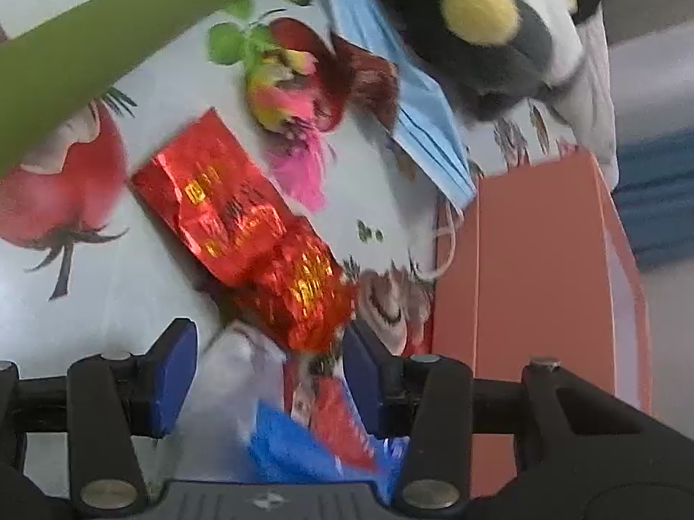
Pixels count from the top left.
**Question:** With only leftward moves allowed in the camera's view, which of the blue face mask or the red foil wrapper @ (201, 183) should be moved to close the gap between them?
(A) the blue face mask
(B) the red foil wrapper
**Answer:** A

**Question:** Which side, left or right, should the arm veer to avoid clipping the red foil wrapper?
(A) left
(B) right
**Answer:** B

